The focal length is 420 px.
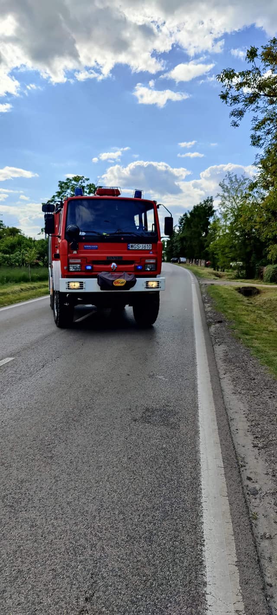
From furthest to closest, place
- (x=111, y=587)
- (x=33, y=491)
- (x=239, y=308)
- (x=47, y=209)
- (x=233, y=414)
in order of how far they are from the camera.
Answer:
(x=239, y=308)
(x=47, y=209)
(x=233, y=414)
(x=33, y=491)
(x=111, y=587)

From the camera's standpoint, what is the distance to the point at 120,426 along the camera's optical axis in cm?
395

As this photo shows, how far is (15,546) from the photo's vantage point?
7.64 ft

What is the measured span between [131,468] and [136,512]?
547 mm

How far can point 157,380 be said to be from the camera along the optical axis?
5449mm

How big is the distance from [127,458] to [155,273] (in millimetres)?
5922

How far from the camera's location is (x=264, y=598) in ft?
6.68

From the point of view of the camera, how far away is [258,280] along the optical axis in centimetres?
3070

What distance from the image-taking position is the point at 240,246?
41.2m

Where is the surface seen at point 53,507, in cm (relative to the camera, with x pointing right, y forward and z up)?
(-54, 269, -127)

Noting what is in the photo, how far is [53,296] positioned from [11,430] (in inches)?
264

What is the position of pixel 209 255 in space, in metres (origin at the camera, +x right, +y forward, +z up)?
(12.99, 77.69, 9.57)

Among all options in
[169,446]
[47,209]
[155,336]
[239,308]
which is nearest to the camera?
[169,446]

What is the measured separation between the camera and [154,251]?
886 centimetres

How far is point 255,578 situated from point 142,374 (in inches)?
143

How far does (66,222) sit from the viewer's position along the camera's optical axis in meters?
8.54

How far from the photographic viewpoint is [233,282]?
2767 centimetres

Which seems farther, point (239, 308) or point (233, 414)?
point (239, 308)

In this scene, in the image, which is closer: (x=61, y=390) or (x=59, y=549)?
(x=59, y=549)

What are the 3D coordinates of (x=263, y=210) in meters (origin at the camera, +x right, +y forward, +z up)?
(3.20, 10.82, 2.47)

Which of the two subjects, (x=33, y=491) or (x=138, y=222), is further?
(x=138, y=222)

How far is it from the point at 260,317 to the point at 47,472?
9509 millimetres

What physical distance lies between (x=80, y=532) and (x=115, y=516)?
0.82 ft
